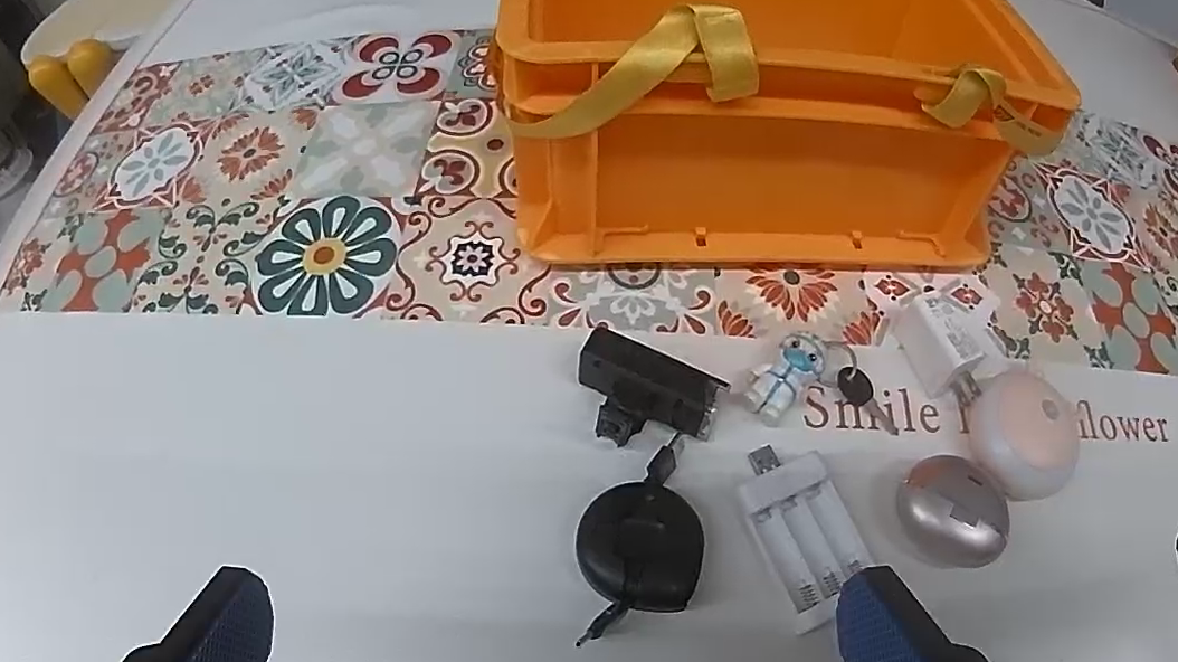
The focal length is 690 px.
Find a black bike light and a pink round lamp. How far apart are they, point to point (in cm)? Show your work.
Black bike light: pixel (647, 391), depth ≈ 31.5 cm
Pink round lamp: pixel (1027, 436), depth ≈ 28.7 cm
Offset in the image plane ≈ 19.7 cm
Depth offset = 31.5 − 28.7 = 2.8 cm
Straight-line distance = √(offset in the image plane² + depth offset²) = √(19.7² + 2.8²) = 19.9 cm
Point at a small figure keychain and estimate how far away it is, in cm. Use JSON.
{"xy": [792, 375], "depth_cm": 32.3}
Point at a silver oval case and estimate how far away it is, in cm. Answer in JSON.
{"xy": [951, 526], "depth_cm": 27.4}
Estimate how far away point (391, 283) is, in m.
0.383
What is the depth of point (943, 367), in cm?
31.7
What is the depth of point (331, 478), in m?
0.325
